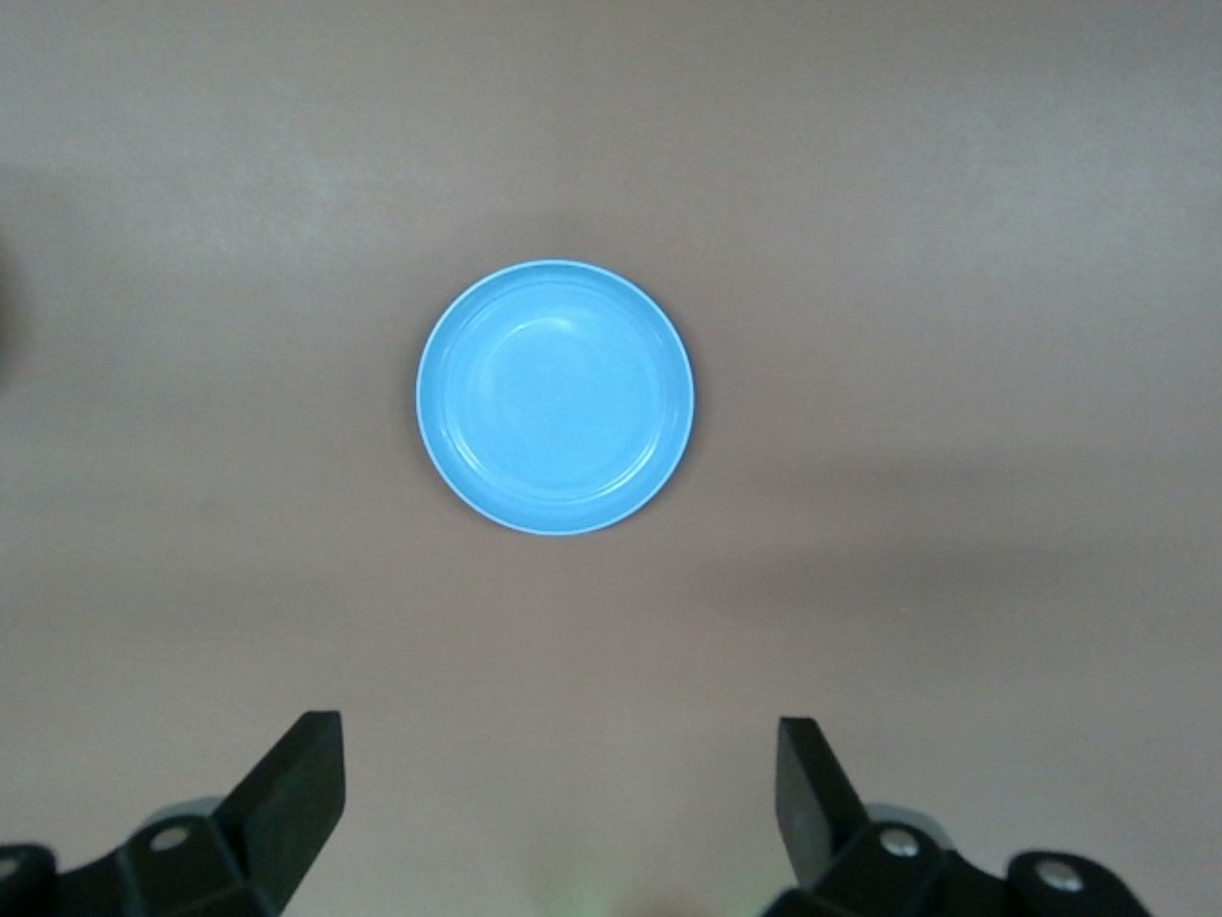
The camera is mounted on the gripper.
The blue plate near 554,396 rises 1.6 cm from the table.
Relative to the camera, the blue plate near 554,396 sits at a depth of 54.8 cm.
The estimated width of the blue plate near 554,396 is 19.9 cm.
